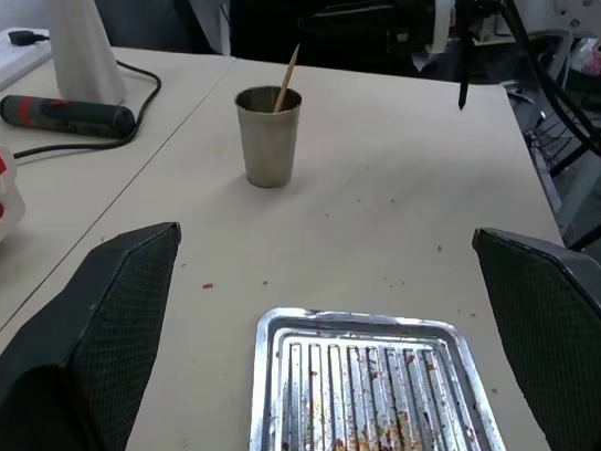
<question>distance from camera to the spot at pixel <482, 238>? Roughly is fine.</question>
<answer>approx. 101 mm</answer>
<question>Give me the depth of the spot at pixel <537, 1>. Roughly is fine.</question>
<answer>approx. 322 mm</answer>
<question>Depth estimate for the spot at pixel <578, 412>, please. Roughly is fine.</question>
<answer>approx. 67 mm</answer>
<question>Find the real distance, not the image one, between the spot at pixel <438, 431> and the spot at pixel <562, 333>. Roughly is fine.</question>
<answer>approx. 208 mm</answer>
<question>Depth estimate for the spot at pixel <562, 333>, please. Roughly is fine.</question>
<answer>approx. 71 mm</answer>
